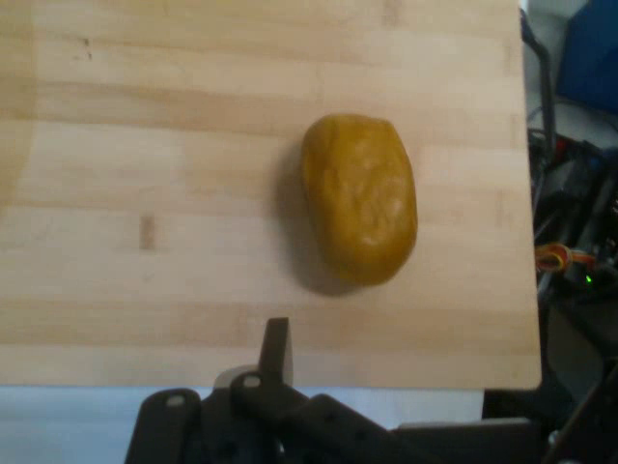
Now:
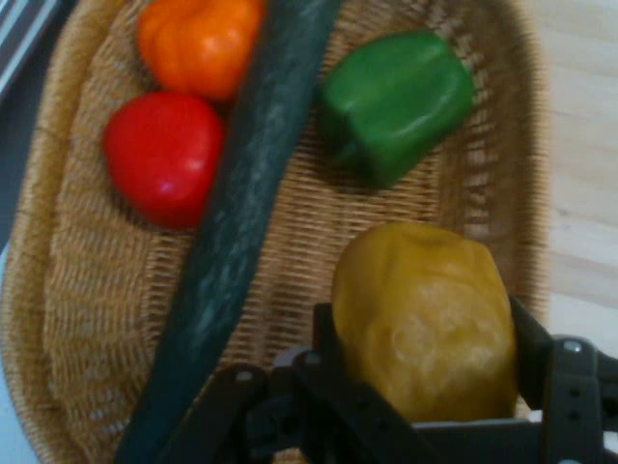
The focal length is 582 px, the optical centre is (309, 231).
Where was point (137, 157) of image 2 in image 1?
out of view
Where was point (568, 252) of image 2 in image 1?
[88, 87]
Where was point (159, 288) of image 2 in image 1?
out of view
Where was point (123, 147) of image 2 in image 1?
out of view
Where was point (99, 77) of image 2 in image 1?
out of view
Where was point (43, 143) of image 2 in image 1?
out of view
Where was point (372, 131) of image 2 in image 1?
out of view
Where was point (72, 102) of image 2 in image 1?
out of view
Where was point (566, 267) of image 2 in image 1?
[88, 101]
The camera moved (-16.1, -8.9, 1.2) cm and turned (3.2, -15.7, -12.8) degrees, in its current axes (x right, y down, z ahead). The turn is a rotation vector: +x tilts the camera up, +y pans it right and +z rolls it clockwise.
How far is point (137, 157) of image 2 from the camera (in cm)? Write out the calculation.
Same point in image 1: out of view, so can't triangulate
Depth by eye: about 28.2 cm
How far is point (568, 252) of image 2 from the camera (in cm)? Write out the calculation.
Same point in image 1: (88, 87)
Lens distortion: small
Without the rotation = (88, 87) rotated by (-3.2, 15.7, 12.8) degrees = (288, 103)
Parallax in x = 288 - 568 = -280 px
Pixels from centre = 288 - 309 = -21 px
Depth = (focal length * move right - pixels from centre * move ahead) / parallax = (582 * (-16.1) - (-21) * 1.2) / (-280) = (-9370.2 - (-25.2)) / (-280) = -9345 / (-280) = 33.4 cm
